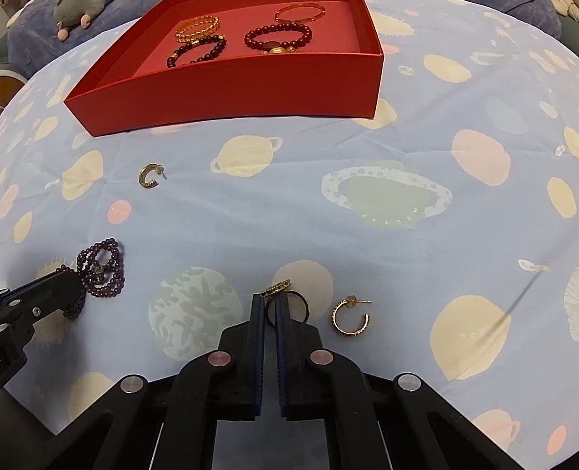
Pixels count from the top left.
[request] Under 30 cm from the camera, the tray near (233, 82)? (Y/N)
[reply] Y
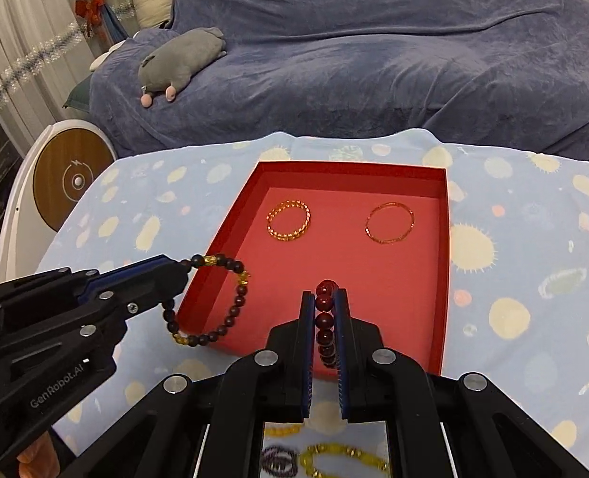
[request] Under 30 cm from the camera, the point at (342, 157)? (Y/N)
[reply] N
